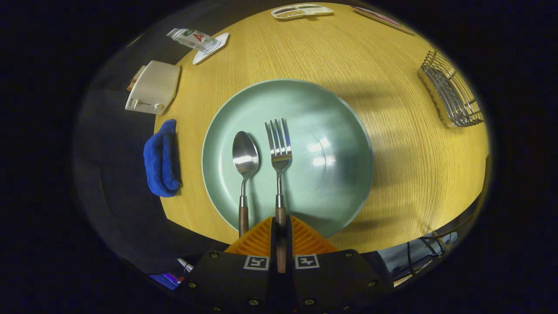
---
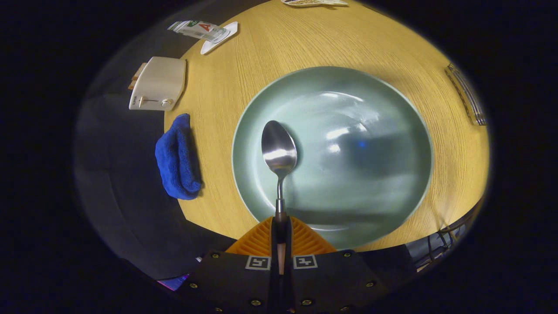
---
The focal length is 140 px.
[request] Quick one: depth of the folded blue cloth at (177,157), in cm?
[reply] 20.5 centimeters
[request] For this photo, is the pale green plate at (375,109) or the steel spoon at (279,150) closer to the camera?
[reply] the pale green plate
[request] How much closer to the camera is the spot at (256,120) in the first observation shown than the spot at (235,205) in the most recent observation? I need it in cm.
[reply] 3.0 centimeters
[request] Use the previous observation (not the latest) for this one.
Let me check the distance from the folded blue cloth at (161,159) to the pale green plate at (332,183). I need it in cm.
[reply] 31.0 centimeters
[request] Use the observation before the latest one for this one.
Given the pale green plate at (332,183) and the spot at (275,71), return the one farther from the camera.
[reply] the spot at (275,71)
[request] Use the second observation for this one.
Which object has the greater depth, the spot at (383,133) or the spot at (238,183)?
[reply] the spot at (238,183)
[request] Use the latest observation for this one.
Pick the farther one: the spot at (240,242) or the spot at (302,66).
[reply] the spot at (302,66)
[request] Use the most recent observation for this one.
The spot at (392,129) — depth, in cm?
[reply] 8.5 centimeters
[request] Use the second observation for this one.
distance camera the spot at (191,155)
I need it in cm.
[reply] 22.0 centimeters
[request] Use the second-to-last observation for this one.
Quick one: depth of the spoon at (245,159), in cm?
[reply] 15.4 centimeters
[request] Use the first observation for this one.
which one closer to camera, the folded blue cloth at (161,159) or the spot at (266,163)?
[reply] the spot at (266,163)
